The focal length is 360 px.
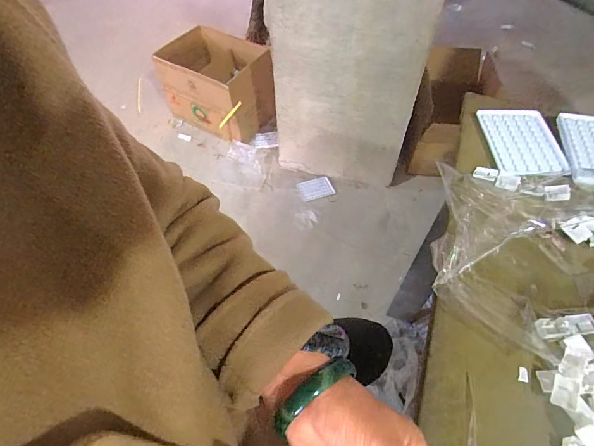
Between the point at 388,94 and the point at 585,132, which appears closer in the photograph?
the point at 585,132

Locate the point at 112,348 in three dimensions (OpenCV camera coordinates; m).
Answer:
(-0.091, 0.062, 0.177)

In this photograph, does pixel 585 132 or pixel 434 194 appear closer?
pixel 585 132

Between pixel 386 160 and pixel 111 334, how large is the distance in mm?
1203

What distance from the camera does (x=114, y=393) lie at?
17.7 cm

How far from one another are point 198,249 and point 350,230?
1.030 metres

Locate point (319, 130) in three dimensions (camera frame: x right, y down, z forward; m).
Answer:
(0.076, -0.316, 1.232)

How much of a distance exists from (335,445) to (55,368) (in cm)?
16.6

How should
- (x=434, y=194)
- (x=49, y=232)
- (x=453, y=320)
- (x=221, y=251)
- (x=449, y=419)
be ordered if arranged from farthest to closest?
(x=434, y=194) → (x=453, y=320) → (x=449, y=419) → (x=221, y=251) → (x=49, y=232)

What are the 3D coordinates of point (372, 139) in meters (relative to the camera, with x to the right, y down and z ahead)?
(0.256, -0.283, 1.222)

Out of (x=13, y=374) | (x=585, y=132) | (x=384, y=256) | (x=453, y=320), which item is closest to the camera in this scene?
(x=13, y=374)

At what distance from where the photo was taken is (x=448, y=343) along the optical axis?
1.189 feet

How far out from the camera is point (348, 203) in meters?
1.343

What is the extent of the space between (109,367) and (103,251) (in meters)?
0.057

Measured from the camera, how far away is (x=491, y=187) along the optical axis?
0.470m

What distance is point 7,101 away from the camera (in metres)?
0.145

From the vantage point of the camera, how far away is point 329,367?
0.808 feet

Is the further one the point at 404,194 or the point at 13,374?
the point at 404,194

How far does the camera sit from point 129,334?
18.2 centimetres

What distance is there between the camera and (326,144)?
4.185 feet

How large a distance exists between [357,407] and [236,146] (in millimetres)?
1319

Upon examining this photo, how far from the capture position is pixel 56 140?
0.526 feet

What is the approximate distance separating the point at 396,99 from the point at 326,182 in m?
0.402
